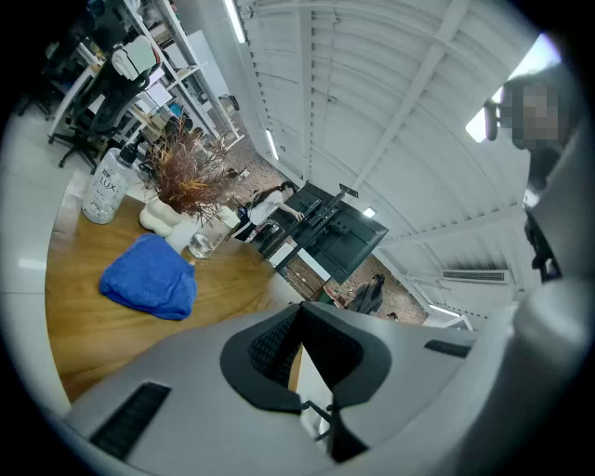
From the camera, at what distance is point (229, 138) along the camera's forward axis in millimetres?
2457

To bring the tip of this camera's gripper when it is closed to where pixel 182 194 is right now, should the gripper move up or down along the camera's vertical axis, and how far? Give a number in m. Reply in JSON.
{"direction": "up", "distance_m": 0.137}

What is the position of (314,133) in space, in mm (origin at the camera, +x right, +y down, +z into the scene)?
(305, -1968, 2273)

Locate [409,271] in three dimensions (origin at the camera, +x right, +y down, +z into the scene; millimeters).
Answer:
(3306, 987, 3491)

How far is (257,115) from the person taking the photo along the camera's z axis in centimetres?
265.1

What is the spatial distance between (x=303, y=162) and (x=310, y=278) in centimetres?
275.2

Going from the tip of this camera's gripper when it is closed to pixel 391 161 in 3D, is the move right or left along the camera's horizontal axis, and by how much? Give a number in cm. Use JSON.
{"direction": "right", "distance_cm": 137.2}

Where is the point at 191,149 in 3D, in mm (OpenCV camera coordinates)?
(-198, -165, 198)

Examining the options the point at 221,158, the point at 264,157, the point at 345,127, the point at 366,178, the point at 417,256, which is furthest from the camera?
the point at 264,157

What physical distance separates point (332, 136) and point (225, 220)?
2.572 metres

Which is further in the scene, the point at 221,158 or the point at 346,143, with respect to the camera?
the point at 346,143

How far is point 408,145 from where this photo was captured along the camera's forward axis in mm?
1321

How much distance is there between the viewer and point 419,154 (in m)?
1.295

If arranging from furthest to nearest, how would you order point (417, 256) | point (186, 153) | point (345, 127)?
point (417, 256) → point (345, 127) → point (186, 153)

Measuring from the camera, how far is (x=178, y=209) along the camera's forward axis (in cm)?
24.4

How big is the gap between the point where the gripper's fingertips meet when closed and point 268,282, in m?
0.574

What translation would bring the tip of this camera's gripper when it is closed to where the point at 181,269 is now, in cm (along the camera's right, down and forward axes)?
(-21.5, 0.2, 9.5)

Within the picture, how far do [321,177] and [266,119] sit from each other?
1922 mm

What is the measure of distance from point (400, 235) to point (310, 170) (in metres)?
2.688

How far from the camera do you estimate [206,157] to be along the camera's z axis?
0.226 m

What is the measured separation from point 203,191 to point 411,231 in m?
3.291

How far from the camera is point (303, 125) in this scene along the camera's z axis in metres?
2.087

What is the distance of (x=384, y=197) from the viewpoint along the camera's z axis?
2.383 metres

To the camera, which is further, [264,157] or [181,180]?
[264,157]

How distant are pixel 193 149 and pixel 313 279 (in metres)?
3.209

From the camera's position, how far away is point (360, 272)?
11.636ft
